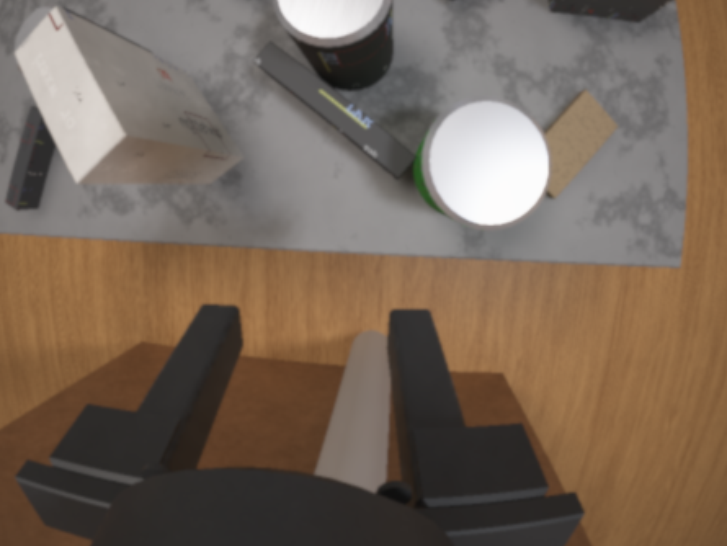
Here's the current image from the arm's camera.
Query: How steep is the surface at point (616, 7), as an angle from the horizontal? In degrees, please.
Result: 90°.
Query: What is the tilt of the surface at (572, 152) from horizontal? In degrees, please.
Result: 0°.
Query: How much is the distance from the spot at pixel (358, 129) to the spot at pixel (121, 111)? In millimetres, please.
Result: 151 mm.
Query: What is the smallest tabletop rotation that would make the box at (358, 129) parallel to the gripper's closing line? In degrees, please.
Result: 40°.
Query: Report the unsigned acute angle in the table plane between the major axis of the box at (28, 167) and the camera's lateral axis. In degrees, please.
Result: 66°.
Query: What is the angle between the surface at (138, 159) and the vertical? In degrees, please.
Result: 0°.
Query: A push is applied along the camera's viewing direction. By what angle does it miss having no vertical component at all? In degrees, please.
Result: 79°.
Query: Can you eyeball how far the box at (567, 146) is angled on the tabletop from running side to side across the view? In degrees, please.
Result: 45°.
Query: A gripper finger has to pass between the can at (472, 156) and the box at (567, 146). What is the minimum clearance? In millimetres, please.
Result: 9 mm.
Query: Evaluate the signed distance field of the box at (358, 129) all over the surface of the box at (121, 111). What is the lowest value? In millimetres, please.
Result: 56 mm.
